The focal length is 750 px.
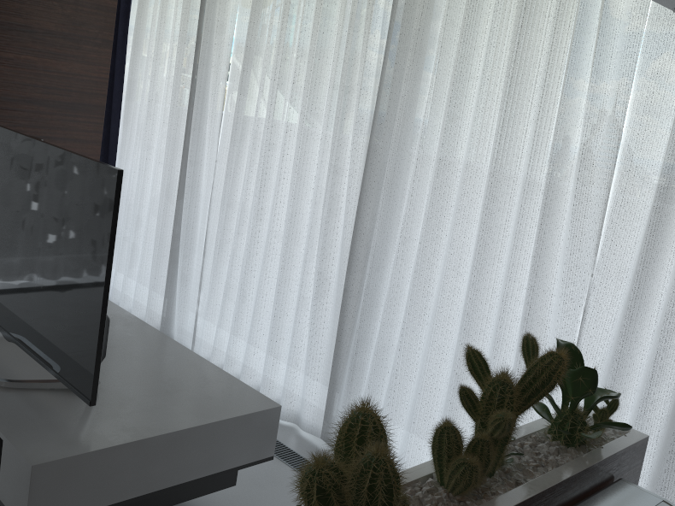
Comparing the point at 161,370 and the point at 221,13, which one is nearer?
the point at 161,370

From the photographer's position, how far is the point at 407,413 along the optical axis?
3.15 meters

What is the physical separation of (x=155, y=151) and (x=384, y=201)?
6.35ft

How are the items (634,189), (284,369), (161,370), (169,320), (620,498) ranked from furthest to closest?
(169,320) → (284,369) → (161,370) → (634,189) → (620,498)

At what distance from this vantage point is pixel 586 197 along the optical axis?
254 cm

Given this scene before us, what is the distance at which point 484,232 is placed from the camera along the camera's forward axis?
278cm

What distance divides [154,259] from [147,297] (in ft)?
1.00

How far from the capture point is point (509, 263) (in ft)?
8.98

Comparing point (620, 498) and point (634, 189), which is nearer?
point (620, 498)

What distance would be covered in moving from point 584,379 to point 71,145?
2.59 m

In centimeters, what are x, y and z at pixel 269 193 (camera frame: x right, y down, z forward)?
(-34, -30, 376)

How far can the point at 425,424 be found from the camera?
3.07m

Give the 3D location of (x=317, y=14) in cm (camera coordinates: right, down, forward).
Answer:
(-9, -109, 339)

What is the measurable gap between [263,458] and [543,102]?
1.58 meters

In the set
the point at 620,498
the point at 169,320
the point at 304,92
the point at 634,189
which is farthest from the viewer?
the point at 169,320

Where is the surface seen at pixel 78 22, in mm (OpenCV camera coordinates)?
(-1127, -1000, 3237)

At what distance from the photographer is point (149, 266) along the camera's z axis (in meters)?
4.57

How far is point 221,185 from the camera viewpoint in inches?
159

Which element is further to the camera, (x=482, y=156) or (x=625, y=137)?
(x=482, y=156)

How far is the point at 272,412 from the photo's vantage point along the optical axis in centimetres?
264

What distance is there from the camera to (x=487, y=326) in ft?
9.41

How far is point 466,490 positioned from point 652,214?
1.39m

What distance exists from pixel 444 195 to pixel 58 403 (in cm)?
156
